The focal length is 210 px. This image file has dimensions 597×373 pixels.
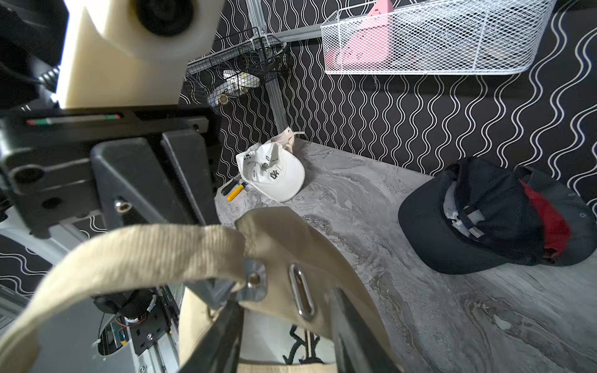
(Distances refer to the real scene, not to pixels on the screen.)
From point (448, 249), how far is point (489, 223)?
91 millimetres

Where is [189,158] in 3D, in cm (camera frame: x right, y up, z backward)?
(-5.1, 1.1, -10.6)

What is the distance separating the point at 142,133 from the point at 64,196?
4.2 cm

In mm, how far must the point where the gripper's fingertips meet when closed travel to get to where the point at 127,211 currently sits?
84

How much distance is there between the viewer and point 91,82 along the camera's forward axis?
9.1 cm

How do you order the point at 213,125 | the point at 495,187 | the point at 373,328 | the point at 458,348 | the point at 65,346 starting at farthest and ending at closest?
the point at 65,346, the point at 495,187, the point at 458,348, the point at 213,125, the point at 373,328

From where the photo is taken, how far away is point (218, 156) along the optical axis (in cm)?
14.6

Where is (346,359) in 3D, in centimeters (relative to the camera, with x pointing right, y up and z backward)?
(2.1, -6.0, -7.5)

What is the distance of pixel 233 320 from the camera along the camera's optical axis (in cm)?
7.6

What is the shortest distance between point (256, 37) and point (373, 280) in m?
0.86

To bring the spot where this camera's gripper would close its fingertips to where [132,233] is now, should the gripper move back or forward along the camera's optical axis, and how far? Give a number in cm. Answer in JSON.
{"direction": "back", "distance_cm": 2.9}

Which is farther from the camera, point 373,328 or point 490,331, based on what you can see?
point 490,331

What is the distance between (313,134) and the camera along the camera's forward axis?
93.8 cm

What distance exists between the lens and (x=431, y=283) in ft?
1.36

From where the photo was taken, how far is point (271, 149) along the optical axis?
0.77 meters

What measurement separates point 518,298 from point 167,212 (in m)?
0.56

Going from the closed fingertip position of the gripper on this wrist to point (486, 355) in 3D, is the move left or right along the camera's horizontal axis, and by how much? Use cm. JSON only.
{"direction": "right", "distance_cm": 30.7}

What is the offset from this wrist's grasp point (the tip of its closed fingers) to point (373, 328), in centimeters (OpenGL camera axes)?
(4.6, -2.5, -2.0)

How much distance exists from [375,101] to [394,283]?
494 mm

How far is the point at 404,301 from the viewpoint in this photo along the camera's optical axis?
402mm

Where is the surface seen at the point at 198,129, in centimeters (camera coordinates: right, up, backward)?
(-5.8, 3.1, -13.2)

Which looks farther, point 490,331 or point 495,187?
point 495,187

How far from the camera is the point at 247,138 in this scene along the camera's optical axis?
95.3cm

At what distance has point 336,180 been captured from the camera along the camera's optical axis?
0.71 metres

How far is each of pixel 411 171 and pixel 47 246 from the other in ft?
2.79

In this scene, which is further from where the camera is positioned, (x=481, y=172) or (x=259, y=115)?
(x=259, y=115)

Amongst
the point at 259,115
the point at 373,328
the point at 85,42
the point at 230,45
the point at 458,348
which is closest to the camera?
the point at 85,42
